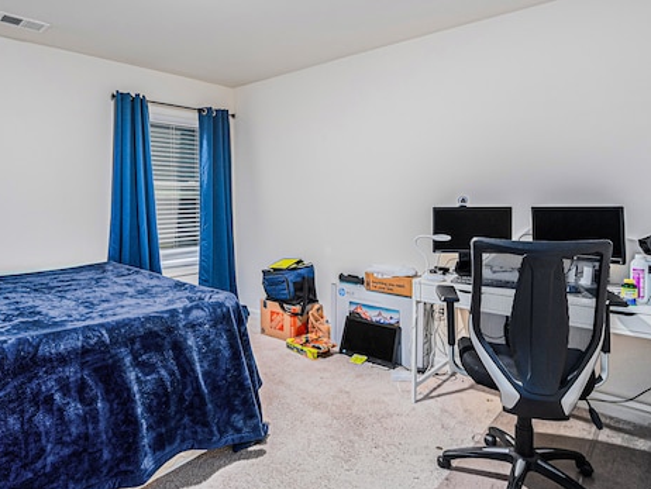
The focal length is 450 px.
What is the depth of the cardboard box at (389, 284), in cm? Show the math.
Endpoints: (364, 282), (413, 287)
True size ≈ 36.2 cm
Apparent size = √((413 - 364)² + (287 - 282)²) = 49 px
Depth = focal length × true size / apparent size = 450 × 36.2 / 49 = 332.4 cm
